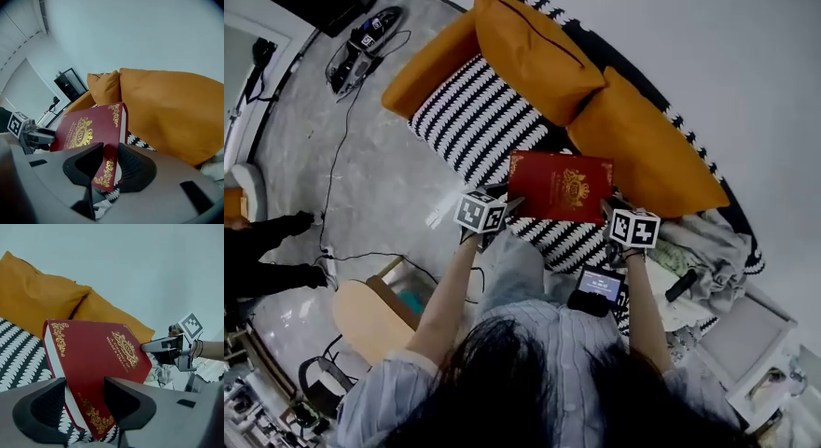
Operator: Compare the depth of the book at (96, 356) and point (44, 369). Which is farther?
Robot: point (44, 369)
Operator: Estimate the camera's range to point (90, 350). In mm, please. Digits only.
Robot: 114
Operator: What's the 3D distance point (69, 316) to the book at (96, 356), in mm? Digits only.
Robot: 318
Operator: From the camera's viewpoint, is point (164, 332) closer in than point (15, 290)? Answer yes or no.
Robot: no
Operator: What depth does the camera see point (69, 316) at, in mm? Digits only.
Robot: 359
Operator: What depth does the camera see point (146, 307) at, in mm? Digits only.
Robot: 599
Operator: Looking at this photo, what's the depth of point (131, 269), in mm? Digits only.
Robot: 446
